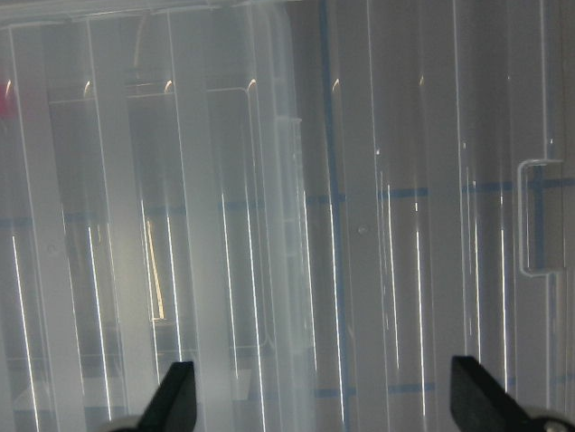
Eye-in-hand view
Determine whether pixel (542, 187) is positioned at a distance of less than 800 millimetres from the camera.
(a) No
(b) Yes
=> b
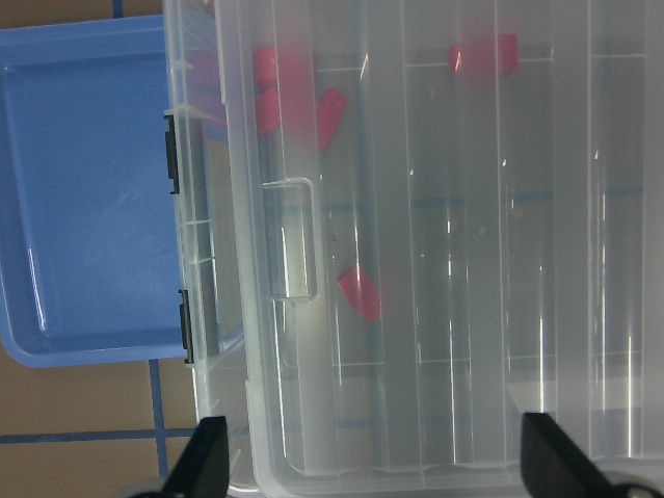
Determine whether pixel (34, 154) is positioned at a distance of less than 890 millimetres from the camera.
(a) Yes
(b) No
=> a
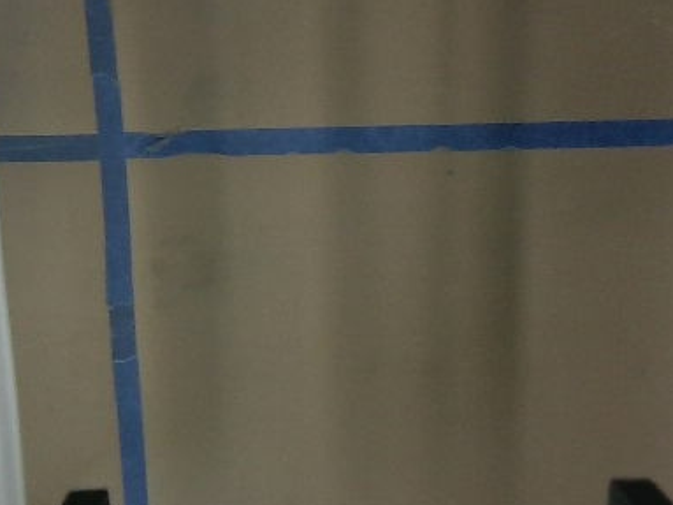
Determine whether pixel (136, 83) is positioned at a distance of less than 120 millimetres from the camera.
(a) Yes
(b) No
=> b
